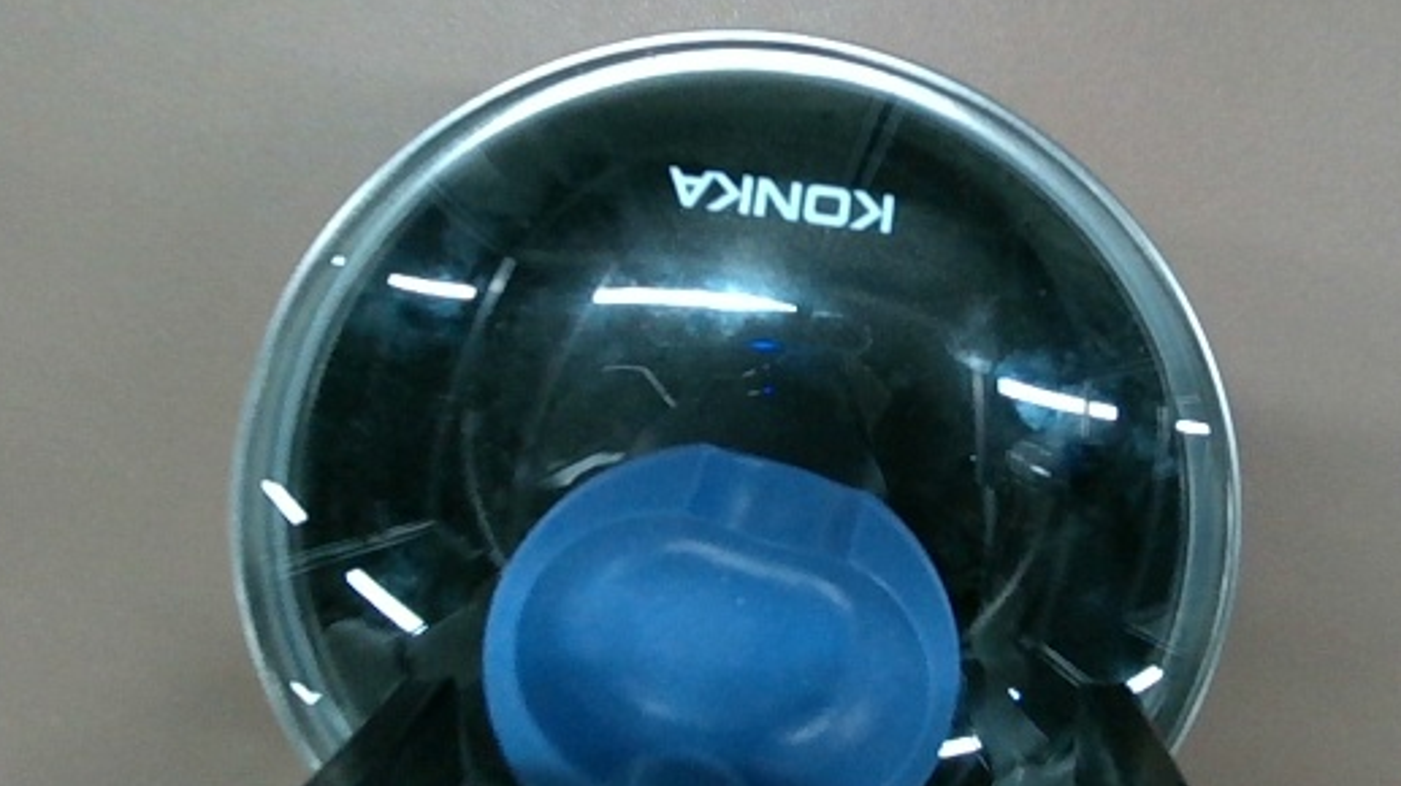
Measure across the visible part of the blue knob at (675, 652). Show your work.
Real span ≈ 5.9 cm
Edges: (492, 605), (948, 724)
Span in the image = √((948 - 492)² + (724 - 605)²) = 471 px
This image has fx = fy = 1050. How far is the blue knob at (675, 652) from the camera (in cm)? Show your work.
Depth = focal length · real span / span in the image = 1050 · 5.9 / 471 = 13.2 cm
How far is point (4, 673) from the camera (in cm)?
27.2
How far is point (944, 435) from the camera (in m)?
0.188
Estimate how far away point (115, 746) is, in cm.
27.6
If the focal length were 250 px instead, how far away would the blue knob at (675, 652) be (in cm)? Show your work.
Depth = focal length · real span / span in the image = 250 · 5.9 / 471 = 3.1 cm
